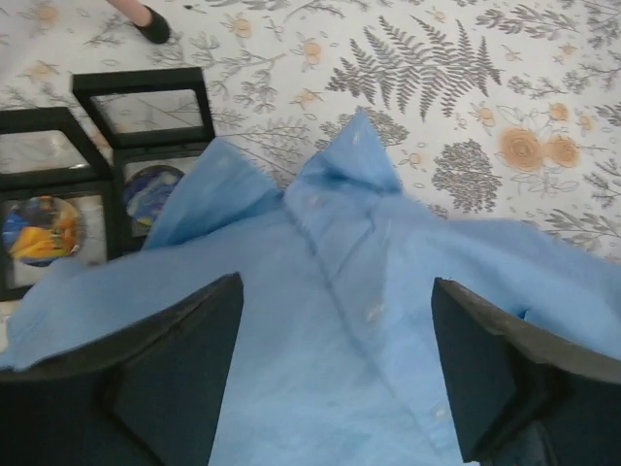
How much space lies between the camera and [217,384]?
4.98 inches

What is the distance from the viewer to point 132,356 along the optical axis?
0.266ft

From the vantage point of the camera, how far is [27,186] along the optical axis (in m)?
0.28

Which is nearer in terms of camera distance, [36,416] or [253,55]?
[36,416]

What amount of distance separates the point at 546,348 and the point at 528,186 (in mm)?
290

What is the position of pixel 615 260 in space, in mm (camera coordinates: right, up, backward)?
(253, -23, -324)

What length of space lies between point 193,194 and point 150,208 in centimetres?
5.4

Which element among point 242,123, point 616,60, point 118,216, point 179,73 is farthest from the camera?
point 616,60

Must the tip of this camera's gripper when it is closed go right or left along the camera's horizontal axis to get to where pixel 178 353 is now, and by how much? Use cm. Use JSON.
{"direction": "left", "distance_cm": 4.0}

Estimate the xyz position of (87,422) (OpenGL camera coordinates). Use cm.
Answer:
(-3.3, -2.8, -6.4)

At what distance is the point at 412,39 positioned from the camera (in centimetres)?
35.3

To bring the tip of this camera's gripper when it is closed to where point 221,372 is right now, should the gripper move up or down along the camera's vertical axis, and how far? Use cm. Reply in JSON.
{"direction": "down", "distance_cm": 2.2}

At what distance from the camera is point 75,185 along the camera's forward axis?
0.28m

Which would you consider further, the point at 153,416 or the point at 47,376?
the point at 153,416

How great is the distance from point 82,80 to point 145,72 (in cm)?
3.2

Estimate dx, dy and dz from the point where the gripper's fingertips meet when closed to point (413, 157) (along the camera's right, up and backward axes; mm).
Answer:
(72, 80, -177)

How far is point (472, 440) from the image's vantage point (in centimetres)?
10.4

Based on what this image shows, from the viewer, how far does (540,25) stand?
0.38m

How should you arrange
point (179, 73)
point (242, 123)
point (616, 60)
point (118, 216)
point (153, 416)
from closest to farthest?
point (153, 416)
point (179, 73)
point (118, 216)
point (242, 123)
point (616, 60)

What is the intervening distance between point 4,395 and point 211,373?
74 mm

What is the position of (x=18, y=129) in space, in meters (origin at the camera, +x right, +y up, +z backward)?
(-0.150, 0.053, -0.226)

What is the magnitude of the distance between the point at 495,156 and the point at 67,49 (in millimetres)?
336

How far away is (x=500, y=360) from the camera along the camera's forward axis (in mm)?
85

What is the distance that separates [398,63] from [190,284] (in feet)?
0.81

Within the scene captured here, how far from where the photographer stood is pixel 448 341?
0.416ft

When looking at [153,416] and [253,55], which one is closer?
[153,416]

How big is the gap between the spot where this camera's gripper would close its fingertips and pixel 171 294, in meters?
0.11
